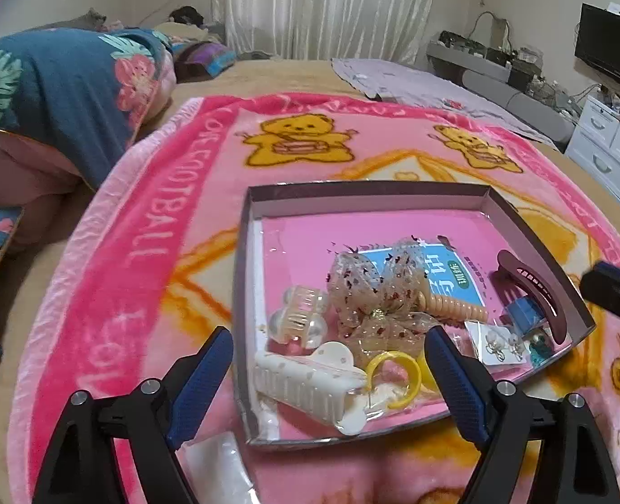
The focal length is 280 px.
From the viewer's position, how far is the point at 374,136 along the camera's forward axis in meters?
0.463

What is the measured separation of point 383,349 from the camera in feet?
0.528

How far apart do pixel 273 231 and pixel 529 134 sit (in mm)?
980

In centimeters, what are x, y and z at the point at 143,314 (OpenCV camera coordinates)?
(-14.3, 5.2, 20.3)

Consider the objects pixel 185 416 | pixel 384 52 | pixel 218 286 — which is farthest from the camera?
pixel 384 52

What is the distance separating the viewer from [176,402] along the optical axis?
0.064 m

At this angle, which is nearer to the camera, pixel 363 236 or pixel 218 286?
pixel 218 286

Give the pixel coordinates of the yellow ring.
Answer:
(395, 374)

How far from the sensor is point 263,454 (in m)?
0.133

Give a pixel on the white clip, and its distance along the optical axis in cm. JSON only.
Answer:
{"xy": [300, 383], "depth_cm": 13.3}

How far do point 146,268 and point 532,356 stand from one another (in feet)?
1.199

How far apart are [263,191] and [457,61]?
2.649m

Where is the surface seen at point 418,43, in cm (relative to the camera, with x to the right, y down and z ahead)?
(105.6, -213.7, 207.8)

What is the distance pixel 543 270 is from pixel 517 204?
0.577 feet

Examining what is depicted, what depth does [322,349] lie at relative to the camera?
0.519 feet

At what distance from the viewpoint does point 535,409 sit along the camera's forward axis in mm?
50

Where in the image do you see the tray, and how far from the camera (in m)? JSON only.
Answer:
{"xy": [536, 245], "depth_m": 0.235}

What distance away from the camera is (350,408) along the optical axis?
4.69 inches

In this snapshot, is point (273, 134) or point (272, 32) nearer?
point (273, 134)

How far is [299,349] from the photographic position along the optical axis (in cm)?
18.8
